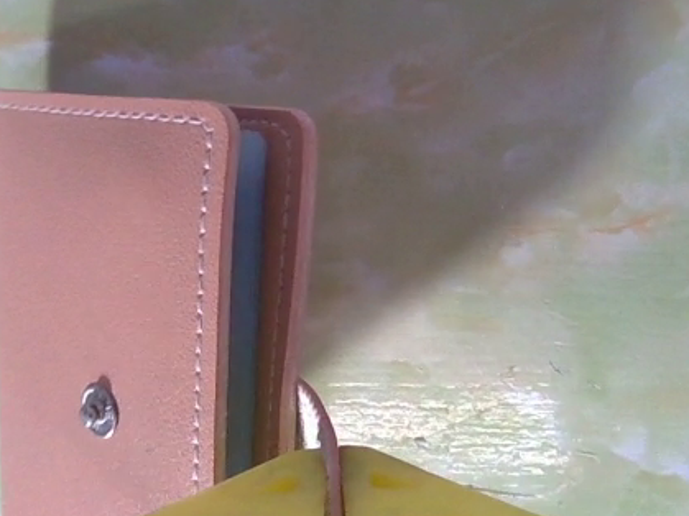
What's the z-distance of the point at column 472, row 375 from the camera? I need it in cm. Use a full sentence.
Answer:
The point at column 472, row 375 has a depth from the camera of 14.3 cm.
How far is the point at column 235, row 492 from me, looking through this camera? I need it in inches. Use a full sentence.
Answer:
In this image, the depth of the point at column 235, row 492 is roughly 3.1 in.
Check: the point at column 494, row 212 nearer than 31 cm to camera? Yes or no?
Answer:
yes
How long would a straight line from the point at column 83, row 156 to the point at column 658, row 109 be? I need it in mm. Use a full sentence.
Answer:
Going straight from the point at column 83, row 156 to the point at column 658, row 109 covers 109 mm.
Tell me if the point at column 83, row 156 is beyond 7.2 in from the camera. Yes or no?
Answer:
no
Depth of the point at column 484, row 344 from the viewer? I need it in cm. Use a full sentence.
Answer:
The distance between the lens and the point at column 484, row 344 is 14.1 cm.
